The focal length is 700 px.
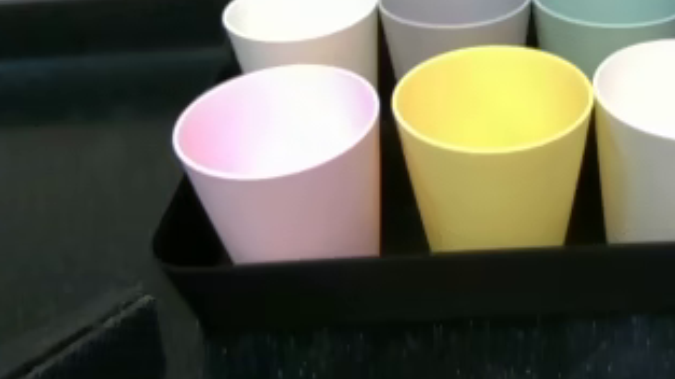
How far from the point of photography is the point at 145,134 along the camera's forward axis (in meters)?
0.466

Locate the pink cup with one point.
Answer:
[281, 162]

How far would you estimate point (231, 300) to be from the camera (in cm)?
29.9

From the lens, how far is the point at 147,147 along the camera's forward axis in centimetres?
45.3

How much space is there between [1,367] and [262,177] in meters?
0.169

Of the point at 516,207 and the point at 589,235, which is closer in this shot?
the point at 516,207

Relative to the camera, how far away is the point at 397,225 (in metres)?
0.352

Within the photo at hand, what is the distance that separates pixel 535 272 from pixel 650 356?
0.056m

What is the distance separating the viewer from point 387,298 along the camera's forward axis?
0.958 ft

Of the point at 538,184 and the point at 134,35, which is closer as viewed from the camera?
the point at 538,184

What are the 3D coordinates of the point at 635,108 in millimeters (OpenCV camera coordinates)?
(135, -36, 299)

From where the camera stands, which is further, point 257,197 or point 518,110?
point 518,110

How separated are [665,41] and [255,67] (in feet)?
0.652

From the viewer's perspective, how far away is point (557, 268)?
274mm

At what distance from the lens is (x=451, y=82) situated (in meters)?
0.311

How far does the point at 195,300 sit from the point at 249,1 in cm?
17.5

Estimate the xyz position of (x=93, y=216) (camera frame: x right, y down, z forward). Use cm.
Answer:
(-12.7, 1.3, 40.2)

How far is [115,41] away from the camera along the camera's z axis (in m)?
0.572
